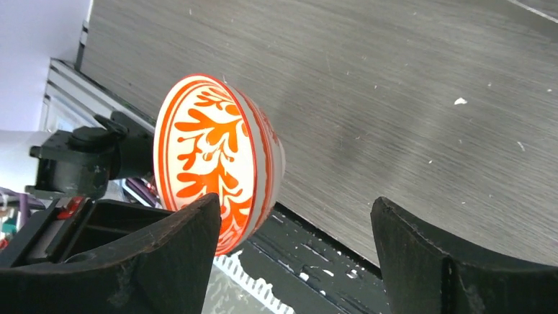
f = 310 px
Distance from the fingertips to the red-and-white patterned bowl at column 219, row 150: 113 millimetres.
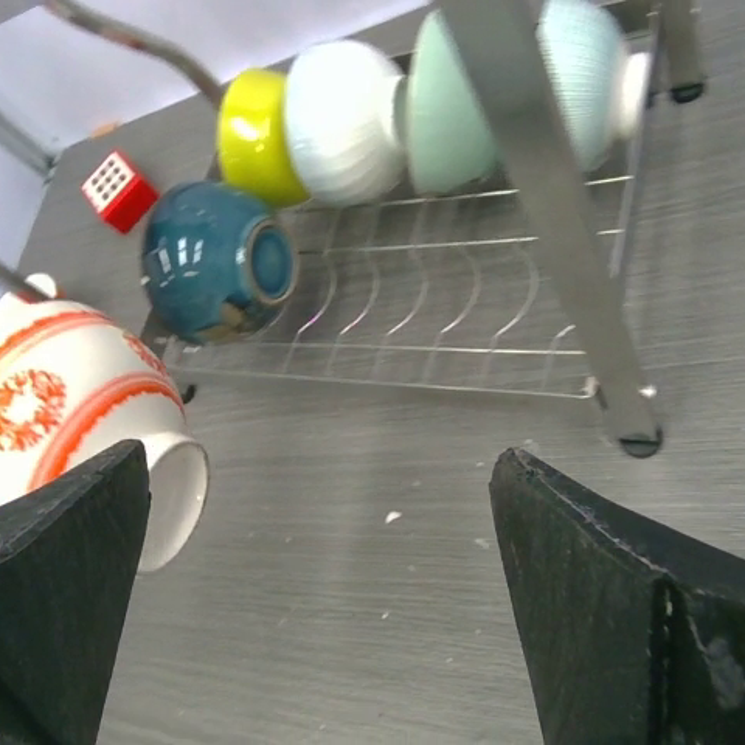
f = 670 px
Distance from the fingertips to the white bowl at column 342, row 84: 366 millimetres.
